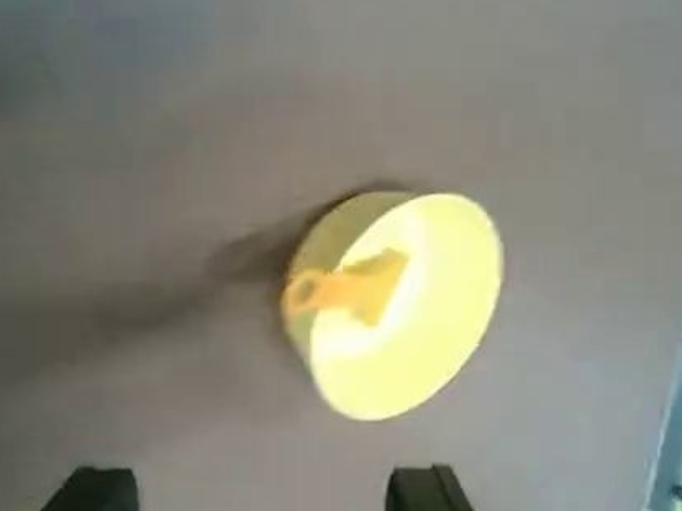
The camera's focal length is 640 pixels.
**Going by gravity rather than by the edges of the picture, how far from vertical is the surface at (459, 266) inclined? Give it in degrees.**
19°

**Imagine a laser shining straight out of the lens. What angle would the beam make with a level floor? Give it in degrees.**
48°

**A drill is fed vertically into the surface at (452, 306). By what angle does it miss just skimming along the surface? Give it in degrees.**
21°

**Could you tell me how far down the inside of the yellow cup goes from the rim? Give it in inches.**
1.3 inches

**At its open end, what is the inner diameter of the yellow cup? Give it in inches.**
4.4 inches

